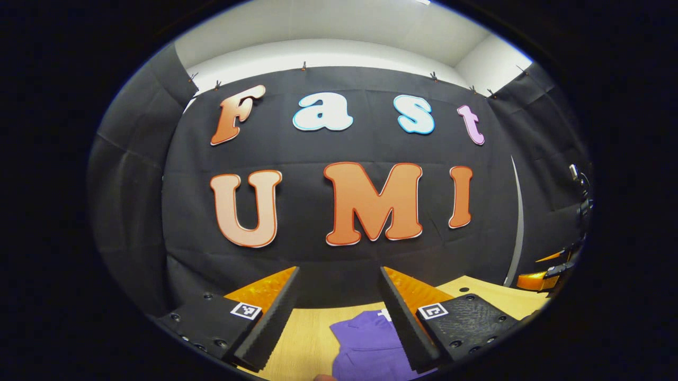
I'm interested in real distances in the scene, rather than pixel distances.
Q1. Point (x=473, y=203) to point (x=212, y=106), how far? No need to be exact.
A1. They're about 156 cm apart.

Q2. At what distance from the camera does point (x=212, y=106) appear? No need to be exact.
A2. Around 64 cm.

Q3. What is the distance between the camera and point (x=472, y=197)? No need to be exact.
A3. Maybe 68 cm.

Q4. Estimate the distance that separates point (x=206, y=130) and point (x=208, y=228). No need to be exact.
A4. Around 57 cm.

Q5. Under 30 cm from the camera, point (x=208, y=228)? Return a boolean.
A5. false

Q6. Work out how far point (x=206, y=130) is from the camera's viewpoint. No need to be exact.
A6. Depth: 62 cm.

